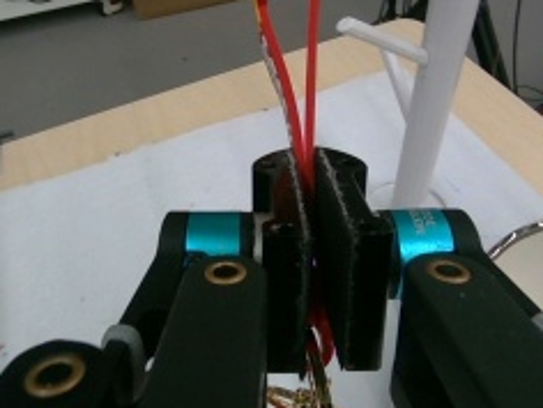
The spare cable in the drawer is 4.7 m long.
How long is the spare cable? The spare cable is 4.7 m long.
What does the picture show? A black robotic gripper holds a red strap or cord above a white-covered table, with a white post with a peg nearby.
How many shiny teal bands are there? Two teal bands
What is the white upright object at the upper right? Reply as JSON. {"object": "white post with a peg sticking out"}
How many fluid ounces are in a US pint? There are 16 US fluid ounces in a US pint.
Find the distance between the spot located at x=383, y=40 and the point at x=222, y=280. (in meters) The distance is about 0.169 m.
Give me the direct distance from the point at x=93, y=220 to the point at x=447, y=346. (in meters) Close to 0.330 m.
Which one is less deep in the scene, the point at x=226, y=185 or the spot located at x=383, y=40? The spot located at x=383, y=40.
